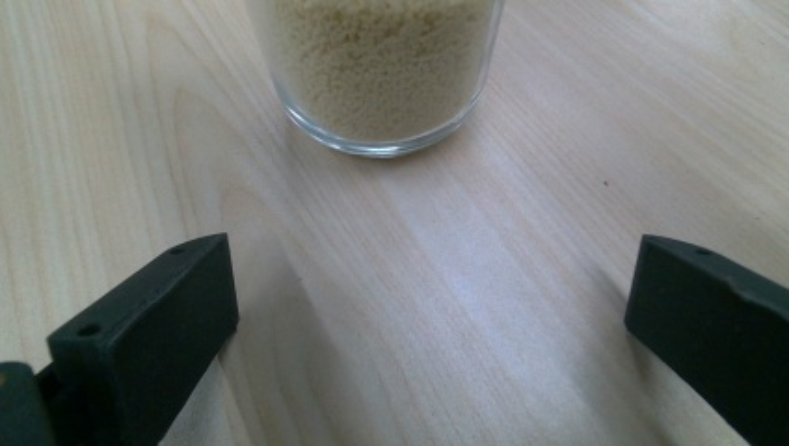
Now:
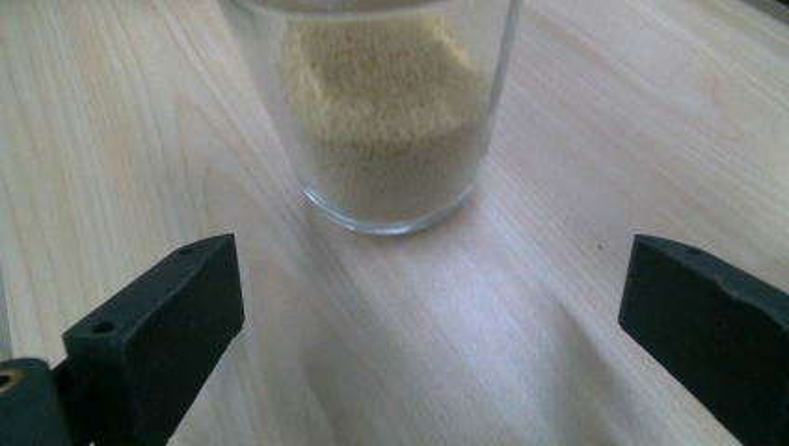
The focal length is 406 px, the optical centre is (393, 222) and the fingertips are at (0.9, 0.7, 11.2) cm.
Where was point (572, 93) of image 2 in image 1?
[579, 29]
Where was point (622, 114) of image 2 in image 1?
[633, 52]
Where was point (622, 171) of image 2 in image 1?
[632, 109]
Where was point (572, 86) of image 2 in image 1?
[580, 22]
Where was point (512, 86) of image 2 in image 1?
[514, 17]
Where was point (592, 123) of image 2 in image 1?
[601, 60]
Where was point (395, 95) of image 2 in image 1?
out of view
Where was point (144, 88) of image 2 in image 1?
[112, 4]
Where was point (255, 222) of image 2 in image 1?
[228, 143]
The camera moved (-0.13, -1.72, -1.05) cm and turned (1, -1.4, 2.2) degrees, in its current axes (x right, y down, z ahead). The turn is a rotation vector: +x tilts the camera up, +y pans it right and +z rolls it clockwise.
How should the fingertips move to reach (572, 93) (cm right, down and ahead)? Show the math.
In image 1: (579, 29)
Lens distortion: small
With the camera's turn undone = (579, 29) rotated by (-1, 1.4, -2.2) degrees = (582, 28)
Shift in y = 28 - 93 = -65 px
Pixels from centre = 28 - 222 = -194 px
Depth = (focal length * move down - pixels from centre * move ahead) / shift = (406 * (-1.72) - (-194) * (-1.05)) / (-65) = (-698.32 - 203.7) / (-65) = -902.02 / (-65) = 13.9 cm
Right of the camera = (x - centre x) * depth / focal length = (572 - 393) * 13.9 / 406 = 6.1 cm
Down from the camera = (y - centre y) * depth / focal length = (93 - 222) * 13.9 / 406 = -4.4 cm
Offset = (right, down, depth) - fingertips = (6.1, -4.4, 13.9) - (0.9, 0.7, 11.2) = (5.2, -5.1, 2.7) cm
Would closing now pinch that exact spot? no
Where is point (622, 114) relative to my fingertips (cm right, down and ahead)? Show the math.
In image 1: (633, 52)
Lens distortion: small
With the camera's turn undone = (633, 52) rotated by (-1, 1.4, -2.2) degrees = (638, 49)
Shift in y = 49 - 114 = -65 px
Pixels from centre = 49 - 222 = -173 px
Depth = (focal length * move down - pixels from centre * move ahead) / shift = (406 * (-1.72) - (-173) * (-1.05)) / (-65) = (-698.32 - 181.65) / (-65) = -879.97 / (-65) = 13.5 cm
Right of the camera = (x - centre x) * depth / focal length = (622 - 393) * 13.5 / 406 = 7.6 cm
Down from the camera = (y - centre y) * depth / focal length = (114 - 222) * 13.5 / 406 = -3.6 cm
Offset = (right, down, depth) - fingertips = (7.6, -3.6, 13.5) - (0.9, 0.7, 11.2) = (6.7, -4.3, 2.3) cm
Would closing now pinch that exact spot? no
